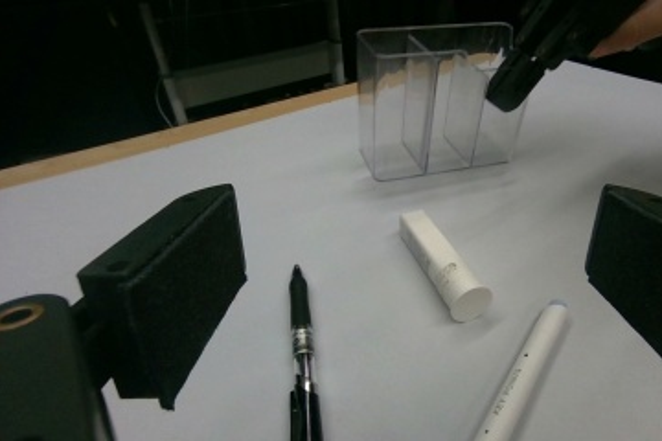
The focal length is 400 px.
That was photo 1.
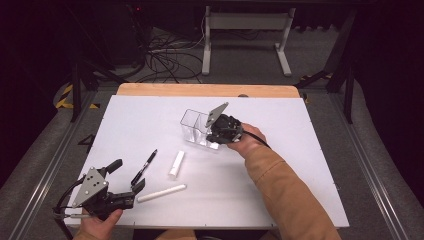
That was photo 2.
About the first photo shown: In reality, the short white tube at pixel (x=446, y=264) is 23 millimetres wide.
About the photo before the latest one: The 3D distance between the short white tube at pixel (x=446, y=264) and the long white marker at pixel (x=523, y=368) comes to 73 millimetres.
